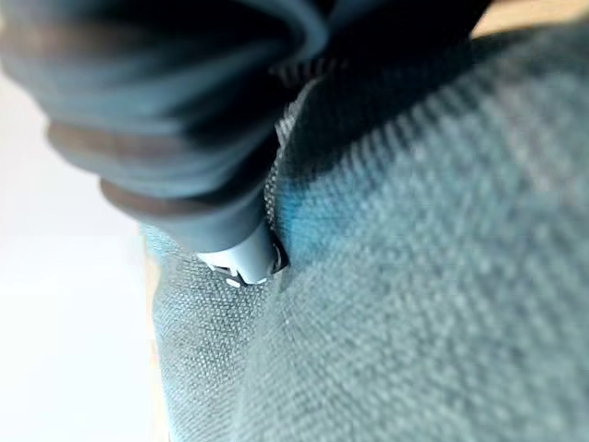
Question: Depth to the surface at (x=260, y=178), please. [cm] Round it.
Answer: 7cm

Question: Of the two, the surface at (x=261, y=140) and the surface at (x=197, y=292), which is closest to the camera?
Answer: The surface at (x=261, y=140)

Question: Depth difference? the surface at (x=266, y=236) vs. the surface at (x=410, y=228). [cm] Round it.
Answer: 3cm

